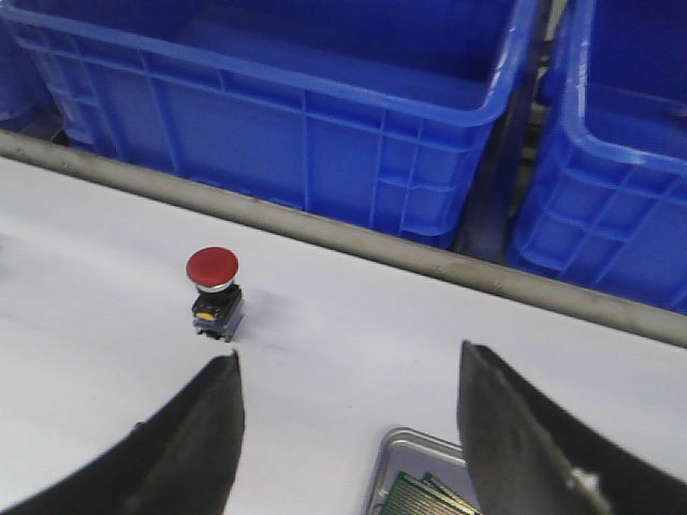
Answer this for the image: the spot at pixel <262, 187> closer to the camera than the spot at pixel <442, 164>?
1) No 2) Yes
1
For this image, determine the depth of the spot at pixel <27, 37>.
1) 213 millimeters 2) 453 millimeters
2
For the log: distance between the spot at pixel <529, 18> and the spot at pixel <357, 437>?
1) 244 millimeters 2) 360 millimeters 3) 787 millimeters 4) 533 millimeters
2
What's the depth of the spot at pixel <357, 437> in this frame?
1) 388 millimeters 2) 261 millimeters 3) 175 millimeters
1
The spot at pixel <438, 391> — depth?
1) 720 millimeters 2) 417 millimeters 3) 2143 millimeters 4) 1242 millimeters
2
